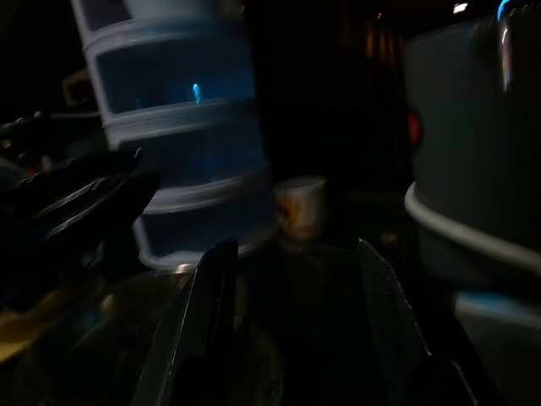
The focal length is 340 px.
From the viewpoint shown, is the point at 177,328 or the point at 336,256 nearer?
the point at 177,328

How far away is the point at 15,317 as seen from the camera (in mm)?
362

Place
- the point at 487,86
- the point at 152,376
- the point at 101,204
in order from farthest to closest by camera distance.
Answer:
the point at 487,86
the point at 101,204
the point at 152,376

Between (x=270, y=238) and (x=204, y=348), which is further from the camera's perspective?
(x=270, y=238)

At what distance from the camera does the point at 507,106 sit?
26.9cm

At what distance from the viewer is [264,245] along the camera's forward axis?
487mm

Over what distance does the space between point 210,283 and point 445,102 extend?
0.284 m

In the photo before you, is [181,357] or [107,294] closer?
[181,357]

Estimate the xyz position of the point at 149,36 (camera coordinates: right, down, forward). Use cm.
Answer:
(-14.8, -18.6, 41.4)

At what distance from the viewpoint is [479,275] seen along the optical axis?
315 mm

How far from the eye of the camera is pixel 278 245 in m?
0.495

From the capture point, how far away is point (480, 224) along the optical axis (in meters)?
0.298

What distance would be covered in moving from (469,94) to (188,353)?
11.70 inches

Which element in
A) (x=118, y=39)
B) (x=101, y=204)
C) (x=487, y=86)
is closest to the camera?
(x=101, y=204)

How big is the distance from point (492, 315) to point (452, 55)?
228 millimetres

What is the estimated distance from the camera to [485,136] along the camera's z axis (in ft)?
0.919

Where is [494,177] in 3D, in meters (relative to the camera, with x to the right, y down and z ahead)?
(0.187, -0.011, 0.286)

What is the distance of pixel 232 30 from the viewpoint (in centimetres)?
45.5

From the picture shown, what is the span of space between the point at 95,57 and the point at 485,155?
0.441 m

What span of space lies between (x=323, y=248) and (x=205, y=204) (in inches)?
6.60

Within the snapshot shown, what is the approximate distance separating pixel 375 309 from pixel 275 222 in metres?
0.432

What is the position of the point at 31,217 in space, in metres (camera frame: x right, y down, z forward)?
(-0.117, 0.013, 0.165)

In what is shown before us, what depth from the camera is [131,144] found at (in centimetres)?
46.1
